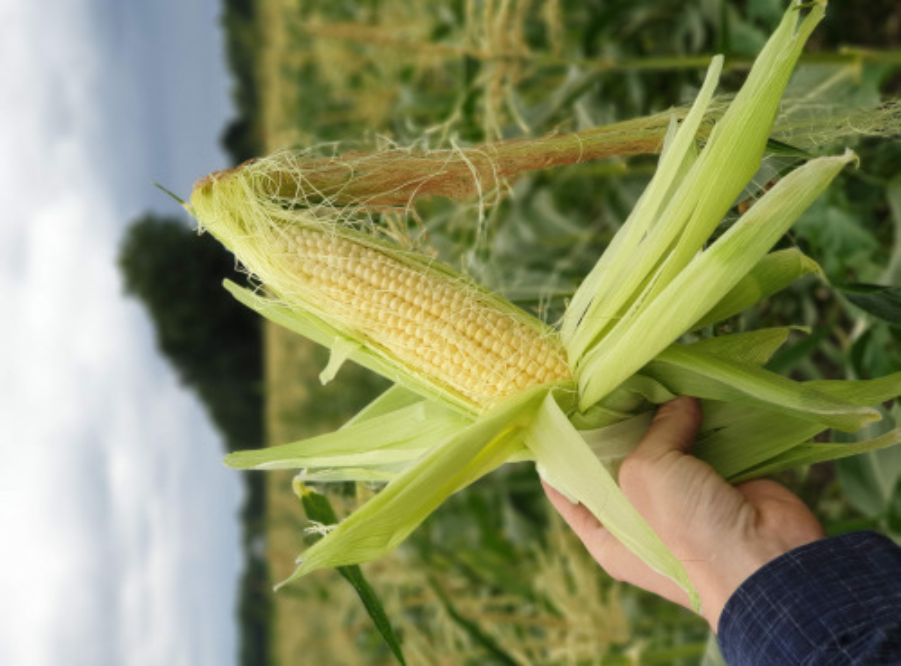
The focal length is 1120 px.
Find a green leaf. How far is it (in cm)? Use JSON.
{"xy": [703, 283], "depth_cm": 48.6}
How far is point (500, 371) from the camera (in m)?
0.534
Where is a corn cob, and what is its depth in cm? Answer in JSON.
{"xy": [390, 297], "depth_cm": 54.5}
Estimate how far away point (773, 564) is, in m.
0.487
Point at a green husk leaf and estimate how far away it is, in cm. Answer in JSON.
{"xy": [424, 485], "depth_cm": 49.8}
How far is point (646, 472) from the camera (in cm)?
52.2
